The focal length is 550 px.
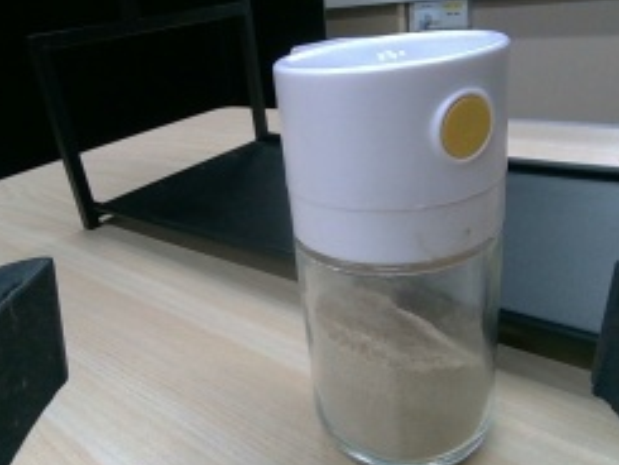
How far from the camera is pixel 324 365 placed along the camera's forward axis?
182 millimetres

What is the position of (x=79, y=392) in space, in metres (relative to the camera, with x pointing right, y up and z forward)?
(-0.104, -0.072, 0.241)

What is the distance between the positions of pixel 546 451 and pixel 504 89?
124 millimetres

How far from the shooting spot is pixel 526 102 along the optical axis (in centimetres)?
163.6

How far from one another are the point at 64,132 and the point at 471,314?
13.33 inches

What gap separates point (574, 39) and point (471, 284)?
5.189ft

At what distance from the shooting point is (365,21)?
171.8 centimetres

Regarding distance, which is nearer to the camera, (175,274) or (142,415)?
(142,415)

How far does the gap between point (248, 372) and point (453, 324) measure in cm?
11.2

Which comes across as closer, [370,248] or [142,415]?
[370,248]

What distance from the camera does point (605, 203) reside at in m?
0.36

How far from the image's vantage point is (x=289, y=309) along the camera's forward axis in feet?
0.95

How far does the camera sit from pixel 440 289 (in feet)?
0.51

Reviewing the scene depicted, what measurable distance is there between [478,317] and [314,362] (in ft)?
0.19

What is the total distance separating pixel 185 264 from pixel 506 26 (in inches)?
58.59

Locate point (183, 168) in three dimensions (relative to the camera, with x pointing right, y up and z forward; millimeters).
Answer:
(-128, 65, 550)

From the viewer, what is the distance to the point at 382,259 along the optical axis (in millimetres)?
150

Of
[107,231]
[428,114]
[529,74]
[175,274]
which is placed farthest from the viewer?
[529,74]

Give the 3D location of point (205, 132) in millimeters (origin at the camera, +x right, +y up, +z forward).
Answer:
(-131, 125, 686)

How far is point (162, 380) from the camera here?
0.24 metres

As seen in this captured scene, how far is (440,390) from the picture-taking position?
0.559 ft

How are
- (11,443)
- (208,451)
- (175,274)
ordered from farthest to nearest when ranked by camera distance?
(175,274) > (208,451) > (11,443)

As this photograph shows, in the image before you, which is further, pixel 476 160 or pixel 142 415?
pixel 142 415
